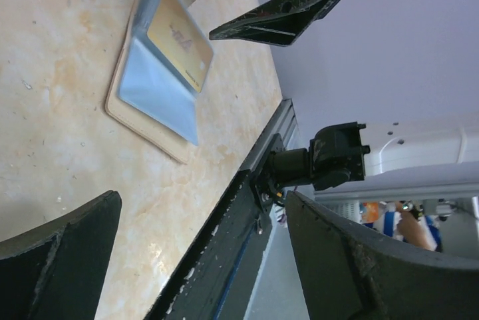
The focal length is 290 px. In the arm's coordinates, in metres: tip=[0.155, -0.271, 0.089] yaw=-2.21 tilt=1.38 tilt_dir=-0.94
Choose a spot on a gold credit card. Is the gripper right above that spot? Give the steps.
Gold credit card: pixel (176, 37)
Going straight down, the gripper lands at: (99, 211)
Error right in the image ~ 0.041 m
Error up in the image ~ 0.163 m
Image right, in the arm's axes = (cos(yaw), sin(yaw)) = (cos(-2.21), sin(-2.21)) = (-0.597, -0.803)
Image up, in the arm's axes = (-sin(yaw), cos(yaw)) = (0.803, -0.597)
Move = error right * image right + error up * image up = 0.041 * (-0.597, -0.803) + 0.163 * (0.803, -0.597) = (0.106, -0.130) m
New position = tip + move = (0.155, -0.271) + (0.106, -0.130) = (0.261, -0.401) m
Length of the move = sqrt(0.106**2 + (-0.130)**2) = 0.168 m
Lined up (within 0.02 m)? 0.168 >= 0.02, so no
